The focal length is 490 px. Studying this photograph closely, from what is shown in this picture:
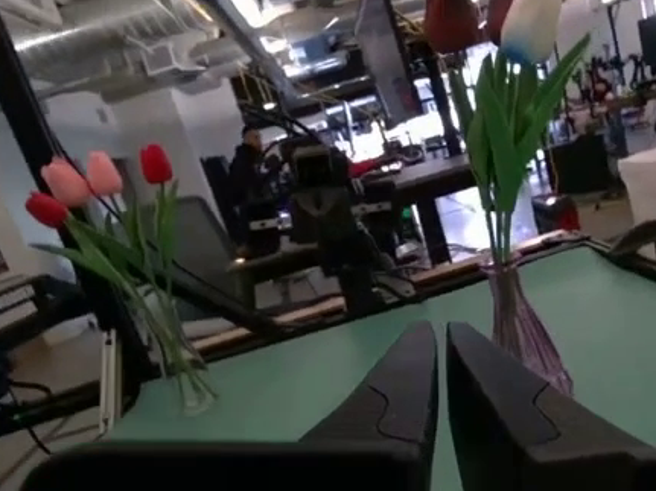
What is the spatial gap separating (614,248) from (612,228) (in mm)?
3078

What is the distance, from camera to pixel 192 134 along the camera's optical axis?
5483 millimetres

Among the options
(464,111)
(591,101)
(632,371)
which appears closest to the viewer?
(464,111)

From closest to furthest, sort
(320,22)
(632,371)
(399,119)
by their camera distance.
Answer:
1. (632,371)
2. (399,119)
3. (320,22)

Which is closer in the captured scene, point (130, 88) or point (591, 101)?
point (591, 101)

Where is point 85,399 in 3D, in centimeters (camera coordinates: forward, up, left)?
(80.5, -23.7, 36.7)

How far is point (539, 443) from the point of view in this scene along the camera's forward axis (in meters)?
0.06

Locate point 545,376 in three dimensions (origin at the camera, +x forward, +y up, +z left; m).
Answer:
(0.364, -0.102, -0.169)

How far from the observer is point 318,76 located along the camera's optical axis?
5340 mm

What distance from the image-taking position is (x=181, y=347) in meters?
0.68

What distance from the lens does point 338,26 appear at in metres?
5.29

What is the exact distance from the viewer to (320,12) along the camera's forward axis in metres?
5.20

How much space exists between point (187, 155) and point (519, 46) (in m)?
5.52

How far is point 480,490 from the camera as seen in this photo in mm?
80

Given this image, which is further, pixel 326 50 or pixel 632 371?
pixel 326 50

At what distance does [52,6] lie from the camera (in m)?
4.34

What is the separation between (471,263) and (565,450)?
2.682ft

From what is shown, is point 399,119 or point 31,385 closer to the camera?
point 31,385

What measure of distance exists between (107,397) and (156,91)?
5.23 metres

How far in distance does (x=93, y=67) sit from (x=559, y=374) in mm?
5616

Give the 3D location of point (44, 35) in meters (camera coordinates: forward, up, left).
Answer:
(4.439, 1.732, 2.312)

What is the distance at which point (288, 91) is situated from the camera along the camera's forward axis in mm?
5372

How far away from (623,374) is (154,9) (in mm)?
4935
